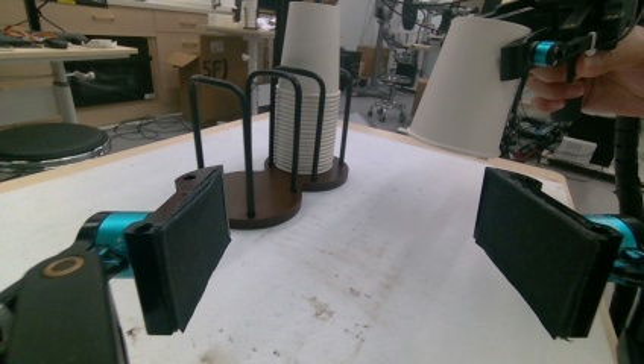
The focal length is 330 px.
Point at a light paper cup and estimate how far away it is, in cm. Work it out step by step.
Pixel: (465, 102)
Edge pixels: (451, 149), (487, 19)
Apparent span = √((487 - 451)² + (149 - 19)²) = 135 px
Real span ≈ 8.9 cm
Distance from the camera = focal length · real span / apparent span = 330 · 8.9 / 135 = 21.8 cm
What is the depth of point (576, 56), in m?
0.24
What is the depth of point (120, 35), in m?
2.33
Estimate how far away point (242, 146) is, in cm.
49.5
